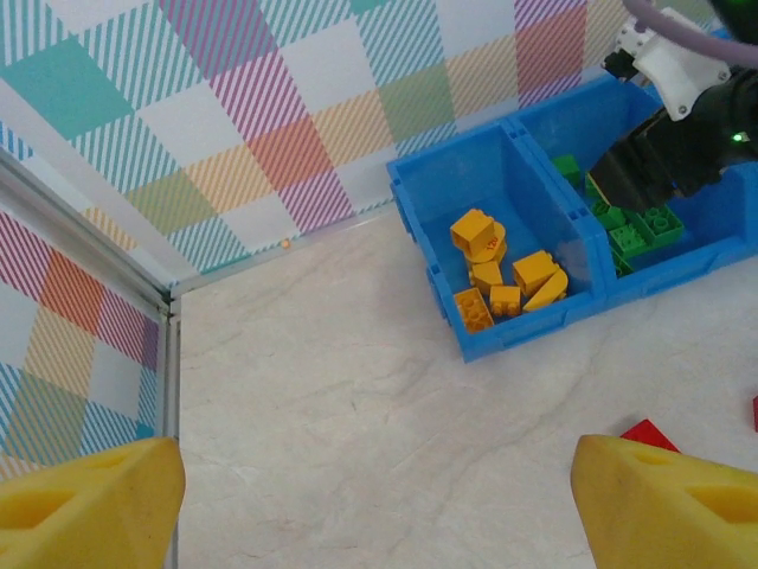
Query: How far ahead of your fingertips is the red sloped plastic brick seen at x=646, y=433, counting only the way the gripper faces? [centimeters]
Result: 24.4
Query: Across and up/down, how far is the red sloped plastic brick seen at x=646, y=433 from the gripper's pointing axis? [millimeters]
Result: right: 245 and down: 227
